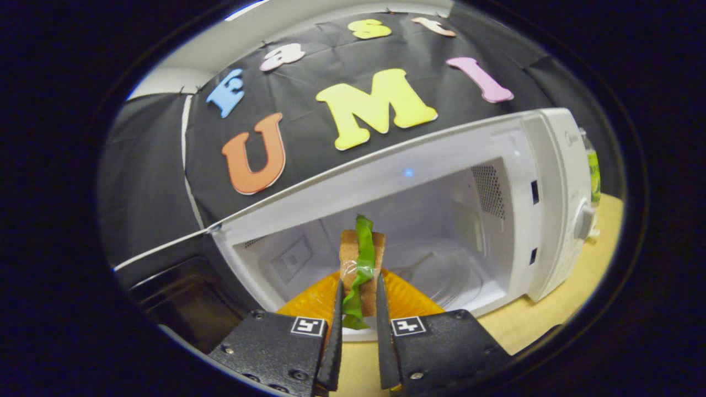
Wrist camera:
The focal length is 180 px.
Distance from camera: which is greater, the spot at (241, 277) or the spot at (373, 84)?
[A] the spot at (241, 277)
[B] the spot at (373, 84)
B
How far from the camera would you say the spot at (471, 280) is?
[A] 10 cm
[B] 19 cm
B
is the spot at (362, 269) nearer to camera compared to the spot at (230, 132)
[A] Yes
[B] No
A
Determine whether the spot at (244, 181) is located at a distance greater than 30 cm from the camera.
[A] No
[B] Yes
B
